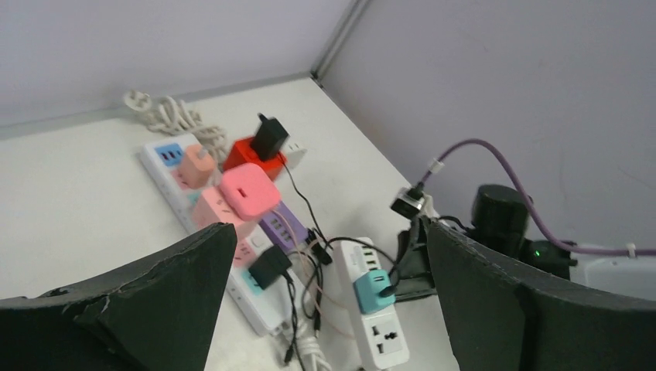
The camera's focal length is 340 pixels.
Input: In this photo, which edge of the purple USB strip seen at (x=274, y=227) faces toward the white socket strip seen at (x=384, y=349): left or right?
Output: right
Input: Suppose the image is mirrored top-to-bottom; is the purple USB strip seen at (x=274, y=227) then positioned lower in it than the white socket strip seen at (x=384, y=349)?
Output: yes
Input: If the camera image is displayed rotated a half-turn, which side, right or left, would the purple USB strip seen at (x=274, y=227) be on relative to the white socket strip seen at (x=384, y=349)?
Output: right
